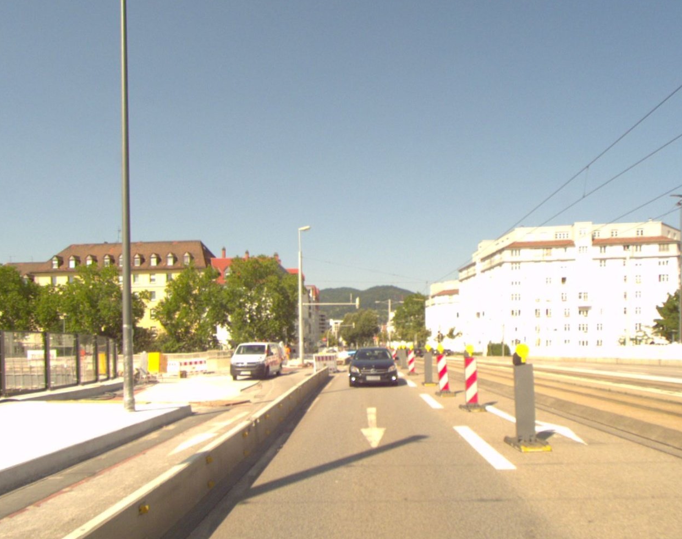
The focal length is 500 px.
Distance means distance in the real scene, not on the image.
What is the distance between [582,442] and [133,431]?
7.98 metres

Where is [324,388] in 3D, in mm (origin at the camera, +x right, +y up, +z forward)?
(-624, -4507, 18503)

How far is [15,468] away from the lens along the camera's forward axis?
6.45m

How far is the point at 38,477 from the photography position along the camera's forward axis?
640cm

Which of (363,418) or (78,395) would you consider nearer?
(363,418)

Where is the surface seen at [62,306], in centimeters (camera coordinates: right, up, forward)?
(-4328, -614, 7967)

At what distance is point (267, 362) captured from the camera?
25220 mm

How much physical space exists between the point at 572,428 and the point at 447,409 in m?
3.37

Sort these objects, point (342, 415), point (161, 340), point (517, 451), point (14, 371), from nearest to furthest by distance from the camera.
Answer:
point (517, 451) < point (342, 415) < point (14, 371) < point (161, 340)

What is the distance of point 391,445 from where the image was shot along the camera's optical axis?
780cm

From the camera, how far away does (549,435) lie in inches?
321

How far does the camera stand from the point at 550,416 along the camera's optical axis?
10.1 meters

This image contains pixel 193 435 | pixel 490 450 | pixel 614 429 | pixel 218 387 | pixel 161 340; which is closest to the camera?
pixel 490 450

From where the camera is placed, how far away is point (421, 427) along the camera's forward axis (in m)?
9.44

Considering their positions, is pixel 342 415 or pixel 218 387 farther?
pixel 218 387

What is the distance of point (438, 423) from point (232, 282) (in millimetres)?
70487

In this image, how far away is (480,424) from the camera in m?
9.52

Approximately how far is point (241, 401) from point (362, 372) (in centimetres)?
428

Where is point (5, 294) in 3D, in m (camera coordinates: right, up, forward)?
(-53.61, -4.43, 82.67)

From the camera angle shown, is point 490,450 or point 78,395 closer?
point 490,450

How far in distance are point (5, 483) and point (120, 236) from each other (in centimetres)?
623

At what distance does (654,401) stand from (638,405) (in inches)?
30.7

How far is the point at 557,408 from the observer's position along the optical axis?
414 inches
